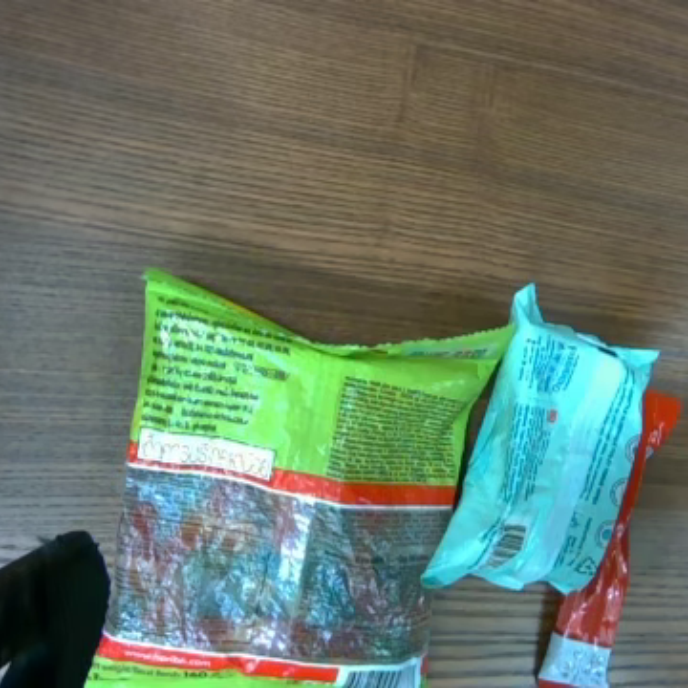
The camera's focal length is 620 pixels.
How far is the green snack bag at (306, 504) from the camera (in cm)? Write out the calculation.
Physical size ≈ 12.3 cm
Opposite edges: (126, 479), (446, 524)
Size in pixels = √((446 − 126)² + (524 − 479)²) = 323 px
Distance = focal length × physical size / size in pixels = 620 × 12.3 / 323 = 23.6 cm
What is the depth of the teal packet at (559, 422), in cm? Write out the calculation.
Physical size ≈ 11.0 cm
Opposite edges: (506, 585), (589, 335)
Size in pixels = √((589 − 506)² + (585 − 335)²) = 263 px
Distance = focal length × physical size / size in pixels = 620 × 11.0 / 263 = 25.9 cm
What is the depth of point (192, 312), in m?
0.220
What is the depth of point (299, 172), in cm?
25.4
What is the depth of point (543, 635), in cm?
29.3
